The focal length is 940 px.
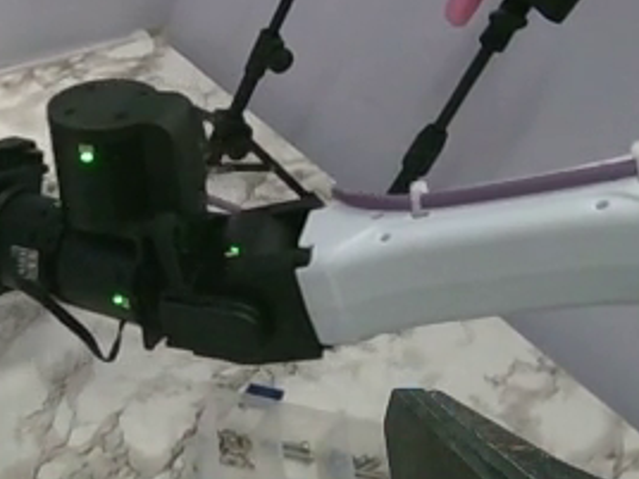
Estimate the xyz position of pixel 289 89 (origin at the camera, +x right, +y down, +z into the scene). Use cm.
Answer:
(-3.4, -15.9, 101.3)

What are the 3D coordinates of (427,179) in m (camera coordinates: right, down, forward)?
(0.103, -0.058, 0.958)

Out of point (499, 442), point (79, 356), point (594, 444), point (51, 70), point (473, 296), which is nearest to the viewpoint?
point (499, 442)

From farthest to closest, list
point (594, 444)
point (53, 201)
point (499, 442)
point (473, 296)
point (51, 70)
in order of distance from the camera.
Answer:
point (51, 70) > point (594, 444) > point (53, 201) > point (473, 296) > point (499, 442)

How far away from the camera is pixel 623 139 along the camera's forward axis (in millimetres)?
850

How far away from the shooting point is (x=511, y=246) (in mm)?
427

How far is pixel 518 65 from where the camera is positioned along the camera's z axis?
87.7 centimetres

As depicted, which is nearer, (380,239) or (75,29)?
(380,239)

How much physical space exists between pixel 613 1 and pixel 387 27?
0.208m

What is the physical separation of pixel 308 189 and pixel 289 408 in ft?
1.058

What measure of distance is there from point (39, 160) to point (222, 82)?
0.527m

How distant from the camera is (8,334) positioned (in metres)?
0.637

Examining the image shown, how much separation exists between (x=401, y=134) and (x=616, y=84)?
0.207 meters

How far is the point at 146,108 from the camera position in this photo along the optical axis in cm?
44.3

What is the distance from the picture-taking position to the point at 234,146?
85.5cm

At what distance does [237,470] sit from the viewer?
0.623m

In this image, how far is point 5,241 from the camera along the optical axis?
0.493 meters

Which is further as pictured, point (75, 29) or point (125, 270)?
point (75, 29)

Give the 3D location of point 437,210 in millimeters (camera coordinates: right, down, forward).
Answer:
(53, -13, 449)

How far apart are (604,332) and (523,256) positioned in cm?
51.5

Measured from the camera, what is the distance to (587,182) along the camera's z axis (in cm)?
42.7

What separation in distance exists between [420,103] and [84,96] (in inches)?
20.92
